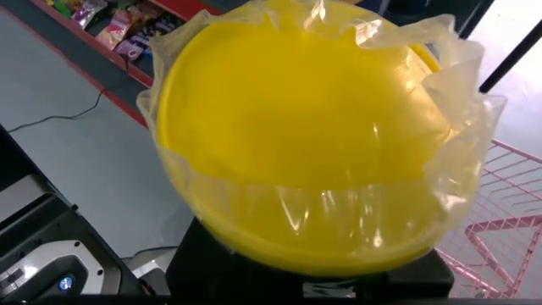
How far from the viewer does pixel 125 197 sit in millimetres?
1316

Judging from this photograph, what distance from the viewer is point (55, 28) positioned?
5.598 ft

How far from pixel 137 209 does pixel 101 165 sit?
0.324 m

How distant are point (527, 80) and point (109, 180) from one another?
2.294 meters

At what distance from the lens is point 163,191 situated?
51.36 inches

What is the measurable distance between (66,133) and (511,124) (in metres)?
2.345

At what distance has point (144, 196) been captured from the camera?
1311 millimetres

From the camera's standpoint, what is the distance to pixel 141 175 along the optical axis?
135.3cm

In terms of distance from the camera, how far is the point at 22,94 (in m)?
1.620

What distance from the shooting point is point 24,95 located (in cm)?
161.9

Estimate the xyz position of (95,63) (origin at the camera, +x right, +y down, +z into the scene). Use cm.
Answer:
(-96.6, -50.9, 155.2)

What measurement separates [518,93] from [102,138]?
7.410 feet

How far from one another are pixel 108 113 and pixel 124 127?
147 millimetres

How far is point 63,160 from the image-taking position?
4.665 feet

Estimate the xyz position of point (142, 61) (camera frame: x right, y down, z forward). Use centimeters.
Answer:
(-44.4, -32.7, 98.3)

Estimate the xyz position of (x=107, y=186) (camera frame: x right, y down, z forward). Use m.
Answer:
(-0.779, 0.157, 1.347)

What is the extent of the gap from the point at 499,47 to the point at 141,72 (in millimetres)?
1986

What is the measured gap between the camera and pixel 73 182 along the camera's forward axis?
53.89 inches
